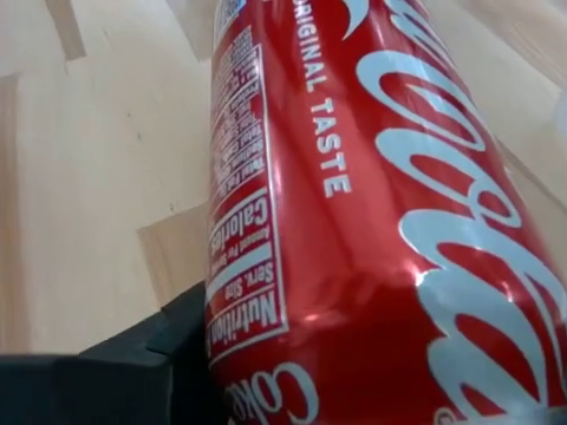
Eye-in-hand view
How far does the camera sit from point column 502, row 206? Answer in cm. 6.0 cm
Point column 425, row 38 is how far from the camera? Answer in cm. 8.0 cm
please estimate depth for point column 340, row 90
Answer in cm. 6.8 cm
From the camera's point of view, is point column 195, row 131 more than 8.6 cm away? yes
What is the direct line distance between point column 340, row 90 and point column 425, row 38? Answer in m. 0.028 m
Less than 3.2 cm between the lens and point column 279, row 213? no
